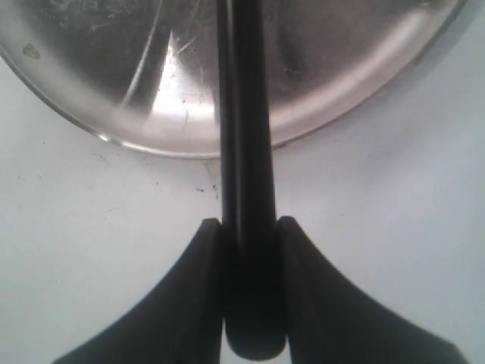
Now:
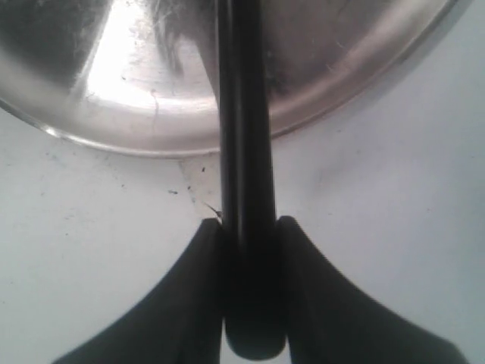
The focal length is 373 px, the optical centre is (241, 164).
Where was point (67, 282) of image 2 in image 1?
[107, 267]
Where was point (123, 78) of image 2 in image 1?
[159, 91]
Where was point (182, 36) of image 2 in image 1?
[209, 54]
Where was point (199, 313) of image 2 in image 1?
on the gripper
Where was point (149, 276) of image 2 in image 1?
hidden
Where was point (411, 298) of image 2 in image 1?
[420, 297]
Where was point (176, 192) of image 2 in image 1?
[202, 190]
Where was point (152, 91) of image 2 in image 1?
[183, 101]
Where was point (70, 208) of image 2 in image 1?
[113, 201]
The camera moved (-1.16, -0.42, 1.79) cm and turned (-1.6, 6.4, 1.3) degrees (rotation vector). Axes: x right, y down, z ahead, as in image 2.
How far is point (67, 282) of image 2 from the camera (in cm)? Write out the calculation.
In image 1: (107, 267)
Lens distortion: small
With the camera's turn undone = (107, 267) rotated by (1.6, -6.4, -1.3) degrees = (61, 264)
Shift in y = 264 - 282 = -18 px
Pixels from centre = 264 - 164 = 100 px
Depth = (focal length * move down - pixels from centre * move ahead) / shift = (373 * (-0.42) - 100 * 1.79) / (-18) = (-156.66 - 179) / (-18) = -335.66 / (-18) = 18.6 cm
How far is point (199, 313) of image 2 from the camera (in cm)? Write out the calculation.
In image 1: it moves with the camera, so can't triangulate
Depth by eye ~ 7.3 cm
